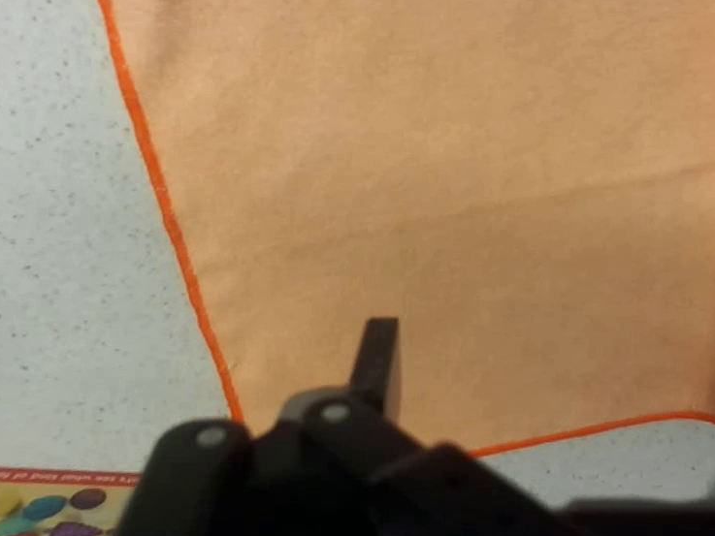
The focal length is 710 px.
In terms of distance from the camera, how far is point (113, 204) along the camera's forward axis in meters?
0.338

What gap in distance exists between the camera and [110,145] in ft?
1.073

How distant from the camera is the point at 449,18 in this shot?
0.299 m

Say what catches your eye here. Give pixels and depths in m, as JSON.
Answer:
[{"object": "towel", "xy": [455, 155], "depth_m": 0.324}]

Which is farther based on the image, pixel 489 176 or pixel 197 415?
pixel 197 415

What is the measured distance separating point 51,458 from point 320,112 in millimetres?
234

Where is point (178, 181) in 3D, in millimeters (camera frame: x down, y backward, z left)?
(-39, -331, 79)

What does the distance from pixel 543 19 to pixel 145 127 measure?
0.587 ft

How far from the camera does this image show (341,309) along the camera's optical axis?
0.357 metres

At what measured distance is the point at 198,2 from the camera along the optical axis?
300 mm

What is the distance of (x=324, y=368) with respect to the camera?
1.218 feet

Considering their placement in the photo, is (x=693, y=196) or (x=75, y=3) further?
(x=693, y=196)

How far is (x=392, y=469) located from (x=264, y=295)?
264 millimetres

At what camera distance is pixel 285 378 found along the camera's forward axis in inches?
14.70

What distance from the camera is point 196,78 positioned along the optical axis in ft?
1.024

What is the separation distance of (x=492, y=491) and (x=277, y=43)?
254 millimetres

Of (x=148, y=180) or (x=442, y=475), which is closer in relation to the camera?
(x=442, y=475)

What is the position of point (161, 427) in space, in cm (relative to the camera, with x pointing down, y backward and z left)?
(8.3, -38.9, 10.1)
